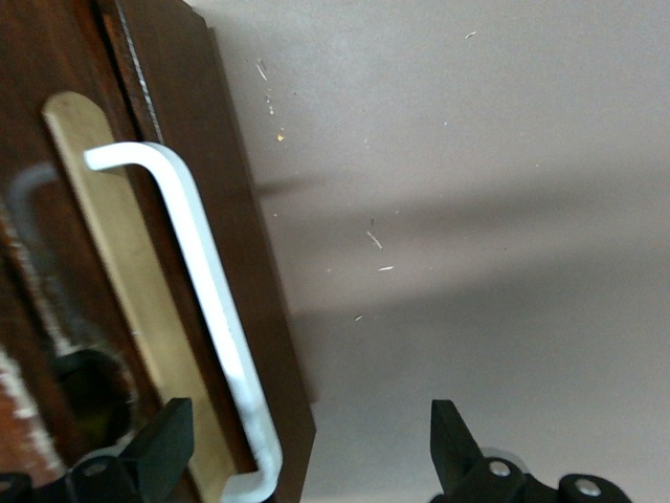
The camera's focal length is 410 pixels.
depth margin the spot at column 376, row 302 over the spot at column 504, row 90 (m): 0.05
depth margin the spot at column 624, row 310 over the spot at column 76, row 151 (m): 0.16
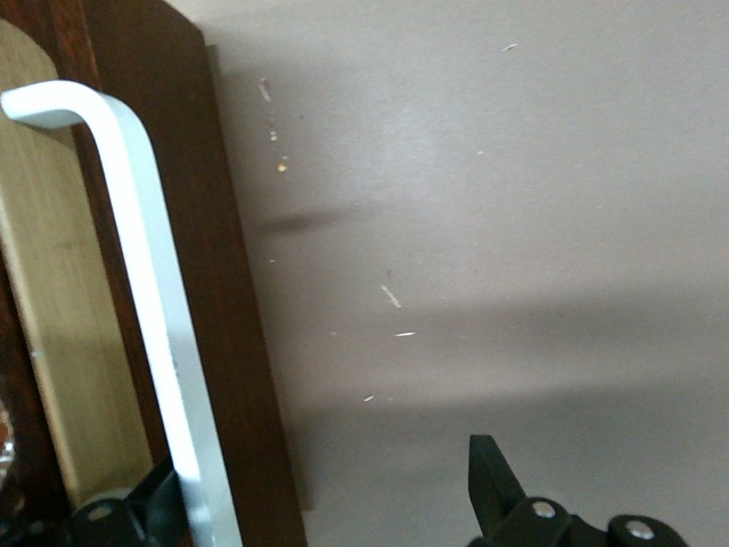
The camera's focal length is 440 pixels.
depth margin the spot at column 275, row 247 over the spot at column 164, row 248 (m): 0.14
